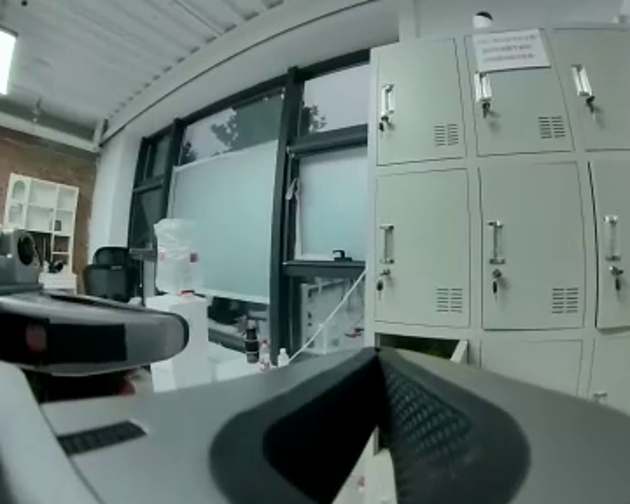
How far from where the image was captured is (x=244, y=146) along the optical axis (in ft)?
7.307

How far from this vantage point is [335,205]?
1692 mm

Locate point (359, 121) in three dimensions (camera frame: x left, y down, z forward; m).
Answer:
(-0.273, -0.870, 1.615)

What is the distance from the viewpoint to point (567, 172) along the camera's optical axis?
0.440 meters

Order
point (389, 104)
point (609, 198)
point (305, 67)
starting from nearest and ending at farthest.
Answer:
1. point (609, 198)
2. point (389, 104)
3. point (305, 67)

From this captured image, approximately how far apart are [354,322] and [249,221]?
3.688ft

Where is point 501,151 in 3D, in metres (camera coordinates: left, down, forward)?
(-0.470, -0.255, 0.534)

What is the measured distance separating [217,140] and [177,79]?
766 mm

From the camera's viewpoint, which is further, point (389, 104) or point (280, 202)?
point (280, 202)

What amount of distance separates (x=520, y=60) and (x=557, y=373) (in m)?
0.870

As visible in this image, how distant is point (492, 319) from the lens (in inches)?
21.82

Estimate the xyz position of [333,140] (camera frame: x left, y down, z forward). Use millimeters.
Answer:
(-100, -711, 1610)

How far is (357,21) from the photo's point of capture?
133.9 cm

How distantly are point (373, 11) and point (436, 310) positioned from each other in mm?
1760

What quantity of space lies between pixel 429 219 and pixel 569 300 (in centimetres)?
41.5

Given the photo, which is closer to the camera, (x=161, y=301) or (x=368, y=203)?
(x=368, y=203)

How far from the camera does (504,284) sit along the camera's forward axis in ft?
1.766

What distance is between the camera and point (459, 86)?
0.588m

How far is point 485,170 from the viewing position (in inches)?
22.03

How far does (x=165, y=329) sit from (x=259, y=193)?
2004mm

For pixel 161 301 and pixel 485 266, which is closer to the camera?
pixel 485 266

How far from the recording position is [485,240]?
1.852 ft

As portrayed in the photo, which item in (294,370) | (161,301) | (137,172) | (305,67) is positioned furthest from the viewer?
(137,172)
